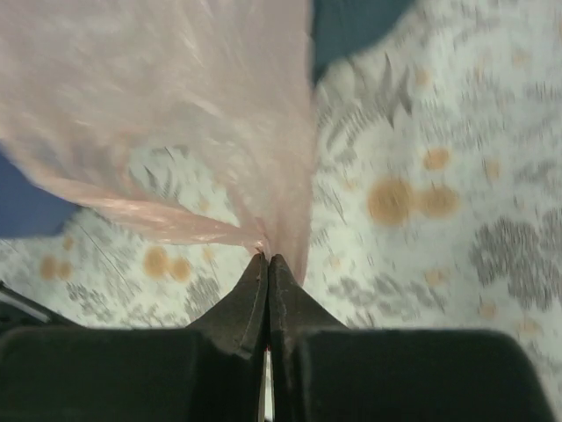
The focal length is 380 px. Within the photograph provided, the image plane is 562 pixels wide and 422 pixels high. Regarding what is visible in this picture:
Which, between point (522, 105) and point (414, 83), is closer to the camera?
point (522, 105)

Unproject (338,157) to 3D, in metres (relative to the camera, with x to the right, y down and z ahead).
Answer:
(0.058, -0.053, 0.386)

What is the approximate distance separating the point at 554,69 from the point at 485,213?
0.130 m

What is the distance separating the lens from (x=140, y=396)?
3.0cm

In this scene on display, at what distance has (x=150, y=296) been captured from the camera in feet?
1.515

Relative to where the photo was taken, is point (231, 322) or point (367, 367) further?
point (231, 322)

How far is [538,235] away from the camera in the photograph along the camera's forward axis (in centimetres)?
30.3

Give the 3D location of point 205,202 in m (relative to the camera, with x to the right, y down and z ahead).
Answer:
(-0.089, -0.010, 0.448)

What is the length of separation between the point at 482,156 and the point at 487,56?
0.092 m

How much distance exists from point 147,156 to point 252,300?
45.1 cm

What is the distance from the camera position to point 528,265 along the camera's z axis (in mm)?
302

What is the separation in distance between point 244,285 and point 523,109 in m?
0.320

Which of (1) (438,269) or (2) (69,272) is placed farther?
(2) (69,272)

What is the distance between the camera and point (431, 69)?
36.0 centimetres

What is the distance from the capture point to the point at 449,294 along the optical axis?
32.3cm

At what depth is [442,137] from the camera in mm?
346

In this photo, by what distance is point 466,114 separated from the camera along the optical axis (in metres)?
0.340
